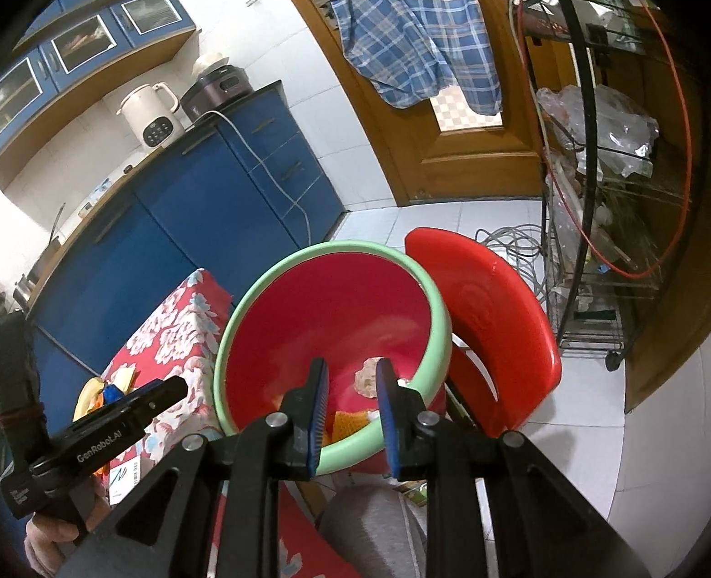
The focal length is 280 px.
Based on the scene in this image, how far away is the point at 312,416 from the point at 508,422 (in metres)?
0.31

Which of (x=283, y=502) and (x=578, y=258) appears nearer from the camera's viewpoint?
(x=283, y=502)

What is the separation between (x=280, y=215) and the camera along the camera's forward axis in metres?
1.08

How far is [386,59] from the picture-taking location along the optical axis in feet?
2.40

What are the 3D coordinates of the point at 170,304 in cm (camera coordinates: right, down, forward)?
(-32.1, 2.5, 40.9)

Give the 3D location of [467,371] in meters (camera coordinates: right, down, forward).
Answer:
(0.181, 0.132, 0.413)

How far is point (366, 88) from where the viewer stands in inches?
34.12

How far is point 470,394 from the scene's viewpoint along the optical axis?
1.272 feet

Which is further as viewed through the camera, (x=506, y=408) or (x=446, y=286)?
(x=446, y=286)

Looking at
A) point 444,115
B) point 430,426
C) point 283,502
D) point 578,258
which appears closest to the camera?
point 430,426

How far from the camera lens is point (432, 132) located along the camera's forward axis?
0.94 meters

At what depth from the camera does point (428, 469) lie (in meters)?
0.06

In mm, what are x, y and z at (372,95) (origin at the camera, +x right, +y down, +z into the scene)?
(68, -743, 886)

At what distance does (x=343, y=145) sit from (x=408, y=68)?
1.592 feet

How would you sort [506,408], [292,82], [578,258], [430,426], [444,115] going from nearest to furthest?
[430,426], [506,408], [578,258], [444,115], [292,82]

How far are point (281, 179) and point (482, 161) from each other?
2.676 feet

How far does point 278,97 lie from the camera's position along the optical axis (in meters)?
0.98

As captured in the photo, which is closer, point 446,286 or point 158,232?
point 446,286

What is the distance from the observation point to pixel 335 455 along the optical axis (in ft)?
0.52

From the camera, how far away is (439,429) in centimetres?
6.9

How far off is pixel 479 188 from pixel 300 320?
1021 millimetres

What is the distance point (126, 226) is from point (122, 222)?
1.7 cm

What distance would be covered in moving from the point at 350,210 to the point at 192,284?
1145 mm
